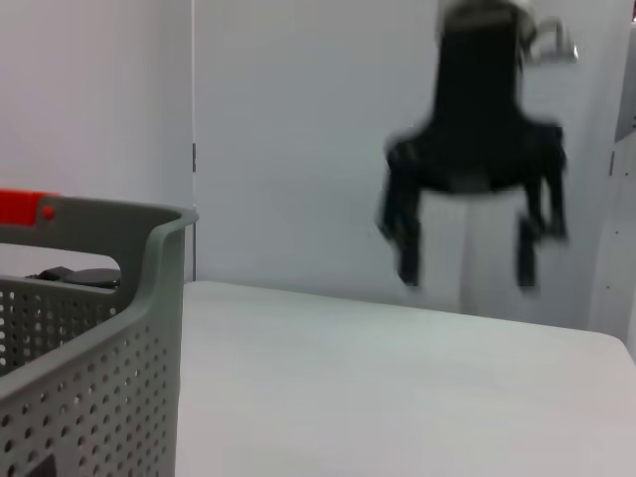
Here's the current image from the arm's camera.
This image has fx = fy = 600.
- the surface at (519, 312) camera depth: 83.5 centimetres
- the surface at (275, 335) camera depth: 69.2 centimetres
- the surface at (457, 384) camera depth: 58.9 centimetres
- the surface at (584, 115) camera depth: 77.8 centimetres
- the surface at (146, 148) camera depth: 76.4 centimetres
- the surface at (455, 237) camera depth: 83.0 centimetres
